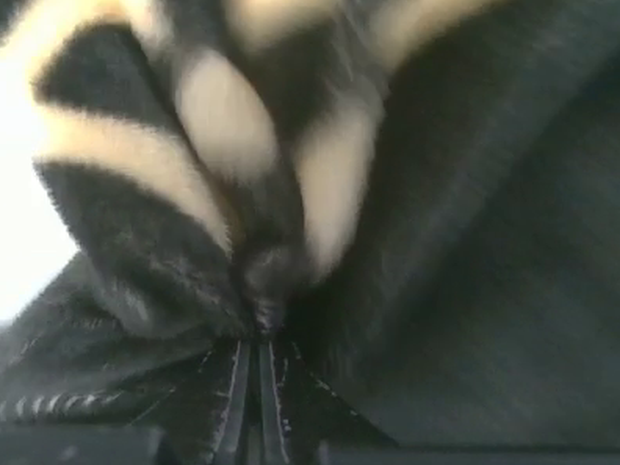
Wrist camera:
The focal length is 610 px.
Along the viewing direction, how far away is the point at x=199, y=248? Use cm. It's roughly 12.7 cm from the lens.
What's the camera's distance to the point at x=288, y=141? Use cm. It's roughly 12.9 cm from the lens.
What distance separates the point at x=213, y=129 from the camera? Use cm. It's 12.5 cm away.
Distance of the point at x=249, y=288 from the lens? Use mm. About 130 mm.
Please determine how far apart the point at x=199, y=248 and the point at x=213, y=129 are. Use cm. 2.5 cm
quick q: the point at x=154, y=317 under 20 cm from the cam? Yes
